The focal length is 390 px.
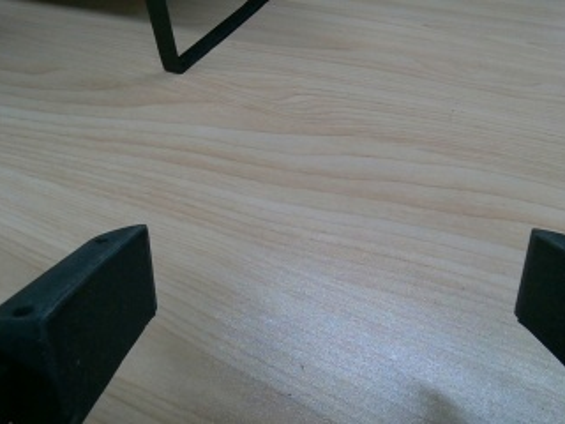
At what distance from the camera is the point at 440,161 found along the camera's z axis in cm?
16.1

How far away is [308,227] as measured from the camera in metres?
0.14

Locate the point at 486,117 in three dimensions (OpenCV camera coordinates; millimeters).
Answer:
(100, -46, 183)

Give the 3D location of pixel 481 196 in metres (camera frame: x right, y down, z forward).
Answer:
(0.078, -0.006, 0.146)

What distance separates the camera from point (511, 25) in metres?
0.26

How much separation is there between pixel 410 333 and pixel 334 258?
1.30 inches

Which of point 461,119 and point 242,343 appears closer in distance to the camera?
point 242,343

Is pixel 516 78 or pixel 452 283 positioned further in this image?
pixel 516 78

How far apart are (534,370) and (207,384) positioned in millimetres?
88

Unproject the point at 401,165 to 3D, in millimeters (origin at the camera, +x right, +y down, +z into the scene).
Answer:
(50, -20, 159)

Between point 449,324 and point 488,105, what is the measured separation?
131 mm

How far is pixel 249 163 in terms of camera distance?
0.521 feet

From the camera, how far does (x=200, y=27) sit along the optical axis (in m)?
0.25

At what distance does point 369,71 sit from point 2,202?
182 mm

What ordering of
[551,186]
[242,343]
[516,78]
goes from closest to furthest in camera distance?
[242,343] → [551,186] → [516,78]

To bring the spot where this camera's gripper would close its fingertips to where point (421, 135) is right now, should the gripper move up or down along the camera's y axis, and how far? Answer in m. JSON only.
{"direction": "up", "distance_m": 0.042}

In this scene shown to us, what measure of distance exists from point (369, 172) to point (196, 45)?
13.9cm

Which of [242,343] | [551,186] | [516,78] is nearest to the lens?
[242,343]

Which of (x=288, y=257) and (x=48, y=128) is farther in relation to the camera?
(x=48, y=128)

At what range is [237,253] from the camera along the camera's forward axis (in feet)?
0.42

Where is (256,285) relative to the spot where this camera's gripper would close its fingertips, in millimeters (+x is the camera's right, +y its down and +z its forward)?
(-22, 16, 8)

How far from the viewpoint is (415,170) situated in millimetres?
157

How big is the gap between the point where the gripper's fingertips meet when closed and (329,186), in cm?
4.2

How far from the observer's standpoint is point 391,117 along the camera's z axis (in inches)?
7.19

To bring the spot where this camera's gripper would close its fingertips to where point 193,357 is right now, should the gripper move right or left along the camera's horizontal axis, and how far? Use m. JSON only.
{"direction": "left", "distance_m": 0.038}

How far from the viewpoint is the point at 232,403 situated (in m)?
0.10
